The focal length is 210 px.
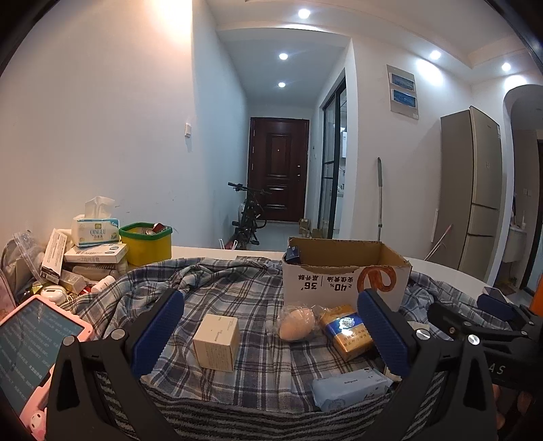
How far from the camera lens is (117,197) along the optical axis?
67.3cm

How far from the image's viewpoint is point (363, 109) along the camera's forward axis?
138.2 centimetres

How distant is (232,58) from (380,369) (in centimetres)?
287.9

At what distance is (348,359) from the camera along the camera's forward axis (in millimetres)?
212

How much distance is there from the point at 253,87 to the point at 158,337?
3.689m

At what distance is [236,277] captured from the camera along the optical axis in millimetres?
432

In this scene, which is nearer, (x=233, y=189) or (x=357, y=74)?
(x=357, y=74)

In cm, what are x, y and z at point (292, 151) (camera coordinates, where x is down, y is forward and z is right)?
(-156.1, 401.4, 41.6)

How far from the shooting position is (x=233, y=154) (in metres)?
2.778

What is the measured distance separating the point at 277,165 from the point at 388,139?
284.9 centimetres

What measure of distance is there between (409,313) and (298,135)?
4.203 metres

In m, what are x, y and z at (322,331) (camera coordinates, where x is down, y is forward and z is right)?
(0.145, 0.263, 0.072)

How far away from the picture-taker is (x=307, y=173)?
13.389 ft

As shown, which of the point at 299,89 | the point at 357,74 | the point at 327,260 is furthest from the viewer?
the point at 299,89

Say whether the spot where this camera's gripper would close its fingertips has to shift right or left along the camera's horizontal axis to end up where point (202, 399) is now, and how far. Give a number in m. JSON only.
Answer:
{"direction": "left", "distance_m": 0.072}

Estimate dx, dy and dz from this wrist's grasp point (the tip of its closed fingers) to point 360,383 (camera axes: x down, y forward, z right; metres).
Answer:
(0.120, 0.021, 0.089)

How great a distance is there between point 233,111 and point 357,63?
1732 mm

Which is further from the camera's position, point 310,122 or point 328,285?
point 310,122

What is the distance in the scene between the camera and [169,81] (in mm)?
858

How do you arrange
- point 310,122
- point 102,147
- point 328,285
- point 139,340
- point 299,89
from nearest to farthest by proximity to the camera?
point 139,340 < point 328,285 < point 102,147 < point 299,89 < point 310,122

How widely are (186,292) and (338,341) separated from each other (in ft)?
0.881

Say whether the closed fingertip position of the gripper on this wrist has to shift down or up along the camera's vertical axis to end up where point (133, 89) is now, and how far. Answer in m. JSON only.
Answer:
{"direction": "up", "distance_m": 0.640}

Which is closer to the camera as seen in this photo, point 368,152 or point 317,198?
point 368,152

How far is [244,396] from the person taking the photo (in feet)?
0.551

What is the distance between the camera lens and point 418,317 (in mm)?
256

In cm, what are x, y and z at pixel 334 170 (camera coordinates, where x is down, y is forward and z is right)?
(-74.4, 250.1, 80.5)

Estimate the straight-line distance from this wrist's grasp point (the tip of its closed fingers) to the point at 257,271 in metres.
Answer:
0.341
